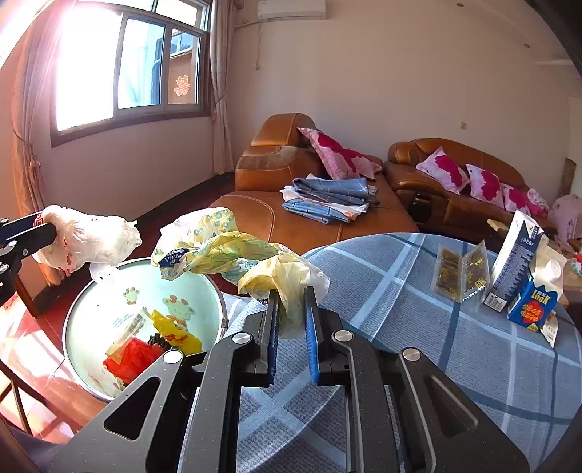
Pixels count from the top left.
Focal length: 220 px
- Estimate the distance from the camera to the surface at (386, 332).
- 7.5 inches
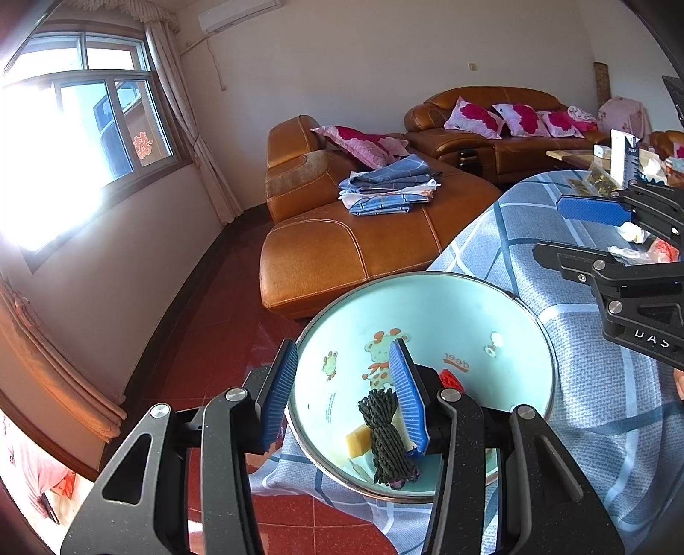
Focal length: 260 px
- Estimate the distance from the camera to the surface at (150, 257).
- 53.1 inches
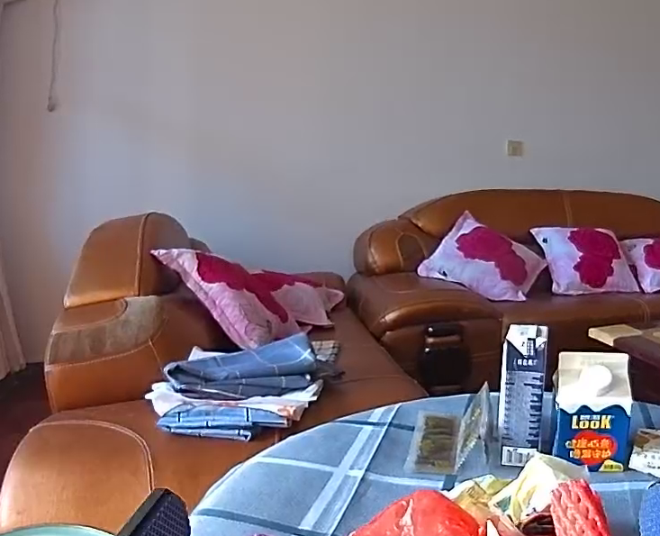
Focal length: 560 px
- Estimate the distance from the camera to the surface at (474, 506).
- 11.9 inches
